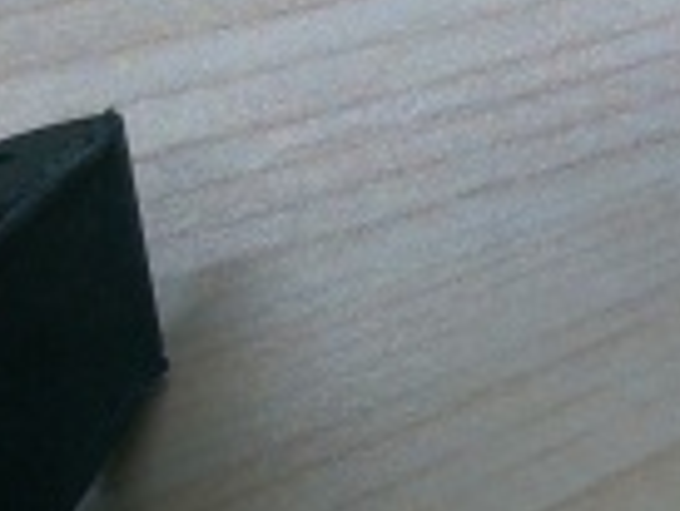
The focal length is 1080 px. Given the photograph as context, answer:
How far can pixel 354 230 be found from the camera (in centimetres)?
10.9

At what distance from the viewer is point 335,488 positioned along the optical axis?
10.1 centimetres

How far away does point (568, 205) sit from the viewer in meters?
0.106

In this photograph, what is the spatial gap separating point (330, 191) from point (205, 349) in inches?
0.76

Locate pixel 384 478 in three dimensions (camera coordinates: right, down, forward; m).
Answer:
(0.005, 0.020, 0.101)

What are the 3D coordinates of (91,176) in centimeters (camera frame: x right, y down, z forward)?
(-1.8, -0.6, 8.5)

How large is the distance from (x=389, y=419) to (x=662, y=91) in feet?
0.142

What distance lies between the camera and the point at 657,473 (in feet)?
0.315

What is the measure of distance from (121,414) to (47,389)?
0.013 m

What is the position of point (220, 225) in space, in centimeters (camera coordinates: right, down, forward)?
(-1.1, -0.3, 11.2)

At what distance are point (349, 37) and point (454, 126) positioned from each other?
0.015m

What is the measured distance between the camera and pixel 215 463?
0.104m

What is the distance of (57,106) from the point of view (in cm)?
11.9

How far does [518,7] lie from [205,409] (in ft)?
0.170

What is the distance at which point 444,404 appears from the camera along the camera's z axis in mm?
102

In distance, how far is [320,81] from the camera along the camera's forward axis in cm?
11.5

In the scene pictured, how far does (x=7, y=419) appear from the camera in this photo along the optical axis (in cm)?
7.7
